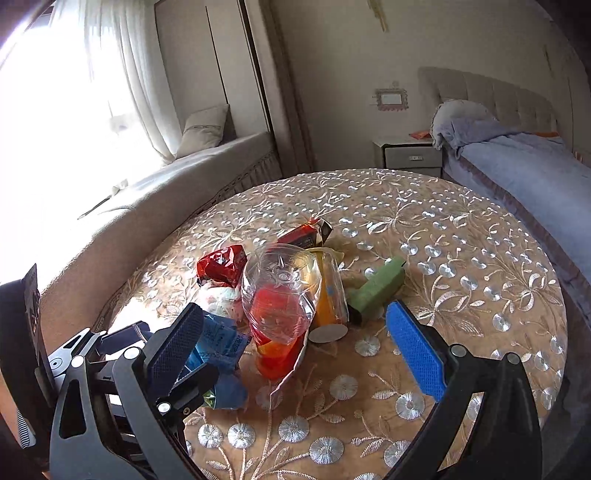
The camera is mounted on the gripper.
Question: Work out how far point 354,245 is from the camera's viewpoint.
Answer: Approx. 32.2 centimeters

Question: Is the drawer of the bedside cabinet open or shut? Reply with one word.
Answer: Shut

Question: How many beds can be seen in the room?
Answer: One

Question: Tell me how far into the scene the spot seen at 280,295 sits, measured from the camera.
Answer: Approx. 17.0 centimeters

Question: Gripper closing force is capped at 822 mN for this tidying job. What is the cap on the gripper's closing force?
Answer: The gripper's closing force is capped at 822 mN.

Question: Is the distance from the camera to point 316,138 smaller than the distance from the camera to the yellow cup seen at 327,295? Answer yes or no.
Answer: No

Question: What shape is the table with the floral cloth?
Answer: Round

